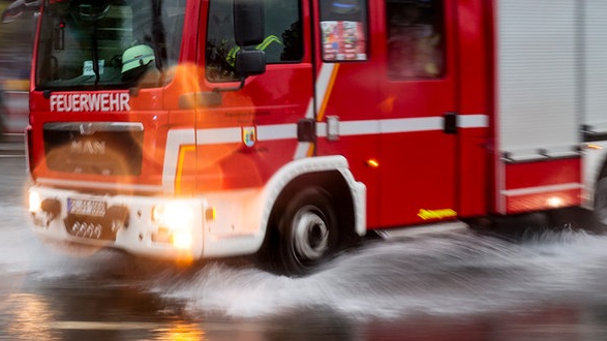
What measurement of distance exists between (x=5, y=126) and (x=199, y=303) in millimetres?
15984

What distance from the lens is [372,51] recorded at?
830 centimetres

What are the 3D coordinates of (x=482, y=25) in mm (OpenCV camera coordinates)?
(1486, -1206, 8996)

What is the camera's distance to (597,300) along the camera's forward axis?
24.7 feet

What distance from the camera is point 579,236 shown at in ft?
33.4

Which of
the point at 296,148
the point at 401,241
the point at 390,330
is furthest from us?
the point at 401,241

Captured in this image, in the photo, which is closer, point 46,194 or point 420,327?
point 420,327

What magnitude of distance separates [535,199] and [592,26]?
172cm

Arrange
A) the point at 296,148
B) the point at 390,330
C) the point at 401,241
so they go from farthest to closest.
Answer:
1. the point at 401,241
2. the point at 296,148
3. the point at 390,330

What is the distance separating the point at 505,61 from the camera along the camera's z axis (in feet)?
29.7

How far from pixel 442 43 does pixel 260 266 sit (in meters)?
2.36

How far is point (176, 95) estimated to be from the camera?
7322mm

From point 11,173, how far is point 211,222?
29.9 ft

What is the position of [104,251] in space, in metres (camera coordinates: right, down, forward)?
(-1.65, 0.67, 9.15)

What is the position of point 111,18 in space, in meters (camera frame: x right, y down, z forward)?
(-1.38, -1.09, 7.84)

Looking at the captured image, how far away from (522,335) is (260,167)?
2.20 m

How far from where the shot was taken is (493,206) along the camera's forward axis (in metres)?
9.08

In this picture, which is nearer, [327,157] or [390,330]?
[390,330]

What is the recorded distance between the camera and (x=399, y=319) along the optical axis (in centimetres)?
694

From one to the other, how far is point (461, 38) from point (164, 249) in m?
3.09

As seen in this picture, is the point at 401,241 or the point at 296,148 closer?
the point at 296,148

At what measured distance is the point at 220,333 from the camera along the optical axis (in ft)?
21.6

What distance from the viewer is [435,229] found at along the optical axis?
28.8ft
